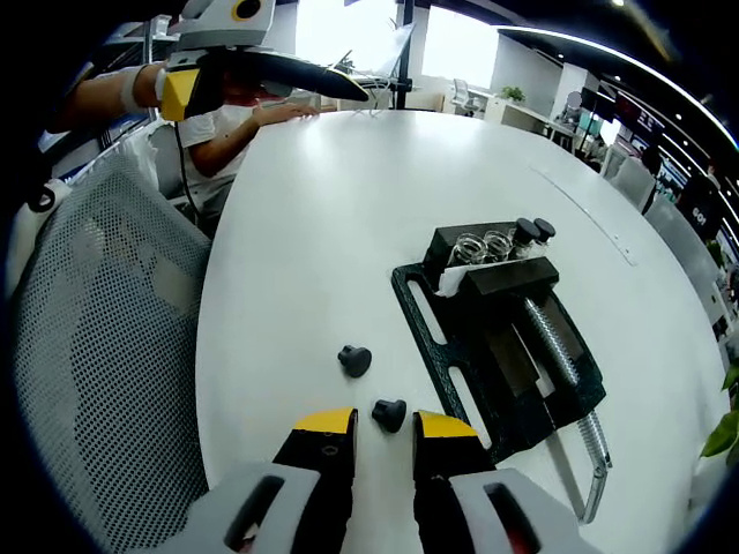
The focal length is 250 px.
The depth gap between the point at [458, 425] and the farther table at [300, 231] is 13.1 centimeters.
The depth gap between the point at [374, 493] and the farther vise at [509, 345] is 3.1 centimeters.
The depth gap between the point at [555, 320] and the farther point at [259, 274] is 4.7 centimeters.
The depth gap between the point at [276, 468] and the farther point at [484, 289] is 7.5 centimeters.
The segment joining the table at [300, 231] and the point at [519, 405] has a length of 22.3 centimeters.
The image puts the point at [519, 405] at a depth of 10.9 centimeters.
